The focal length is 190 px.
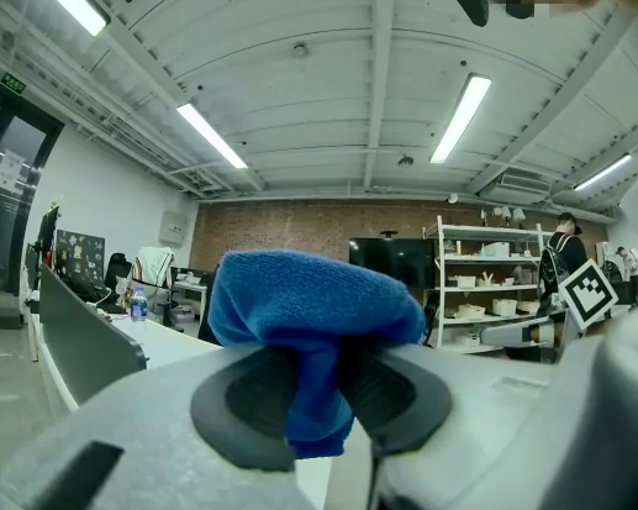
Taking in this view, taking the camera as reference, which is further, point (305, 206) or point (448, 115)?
point (305, 206)

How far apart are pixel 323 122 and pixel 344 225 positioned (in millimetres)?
1709

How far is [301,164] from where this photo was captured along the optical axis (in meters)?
2.89

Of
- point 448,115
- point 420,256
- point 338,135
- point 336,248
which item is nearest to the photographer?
point 448,115

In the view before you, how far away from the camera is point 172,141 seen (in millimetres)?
1940

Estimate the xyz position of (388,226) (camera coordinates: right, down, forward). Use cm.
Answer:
(119.8, -48.3, 311.7)

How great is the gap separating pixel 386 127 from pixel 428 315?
258.4cm

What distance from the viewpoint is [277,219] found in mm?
3397

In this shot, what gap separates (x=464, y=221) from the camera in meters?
2.91

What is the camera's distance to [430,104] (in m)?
1.46

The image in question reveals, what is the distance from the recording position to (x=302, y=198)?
11.155 ft

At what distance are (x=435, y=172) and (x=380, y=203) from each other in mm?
1084

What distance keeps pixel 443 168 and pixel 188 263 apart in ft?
17.05

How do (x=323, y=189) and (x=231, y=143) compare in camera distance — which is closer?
(x=231, y=143)

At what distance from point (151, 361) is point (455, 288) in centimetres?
301.1

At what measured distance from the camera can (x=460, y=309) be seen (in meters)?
2.40

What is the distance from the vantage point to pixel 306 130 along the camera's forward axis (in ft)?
6.80

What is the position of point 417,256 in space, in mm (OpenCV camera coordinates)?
(1432, 29, 2556)

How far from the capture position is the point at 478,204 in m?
2.92

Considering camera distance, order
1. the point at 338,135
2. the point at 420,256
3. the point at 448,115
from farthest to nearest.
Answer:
the point at 420,256, the point at 338,135, the point at 448,115

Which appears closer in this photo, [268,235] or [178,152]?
[178,152]

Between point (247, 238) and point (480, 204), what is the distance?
457.1 centimetres

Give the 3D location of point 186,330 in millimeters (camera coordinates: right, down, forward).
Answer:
(-2041, 1208, 2449)
